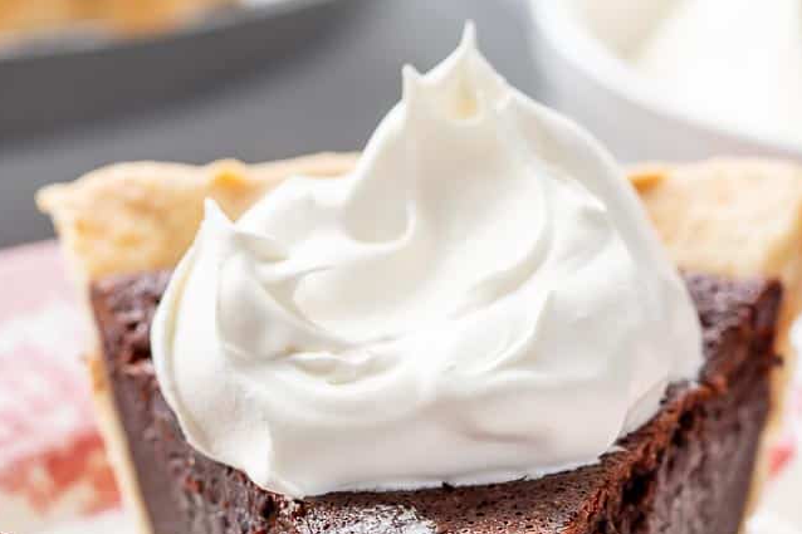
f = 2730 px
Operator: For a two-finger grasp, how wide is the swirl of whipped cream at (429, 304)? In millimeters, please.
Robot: 67 mm
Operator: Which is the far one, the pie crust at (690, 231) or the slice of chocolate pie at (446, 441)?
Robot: the pie crust
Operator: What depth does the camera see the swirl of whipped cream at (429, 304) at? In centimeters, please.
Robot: 35.6 cm
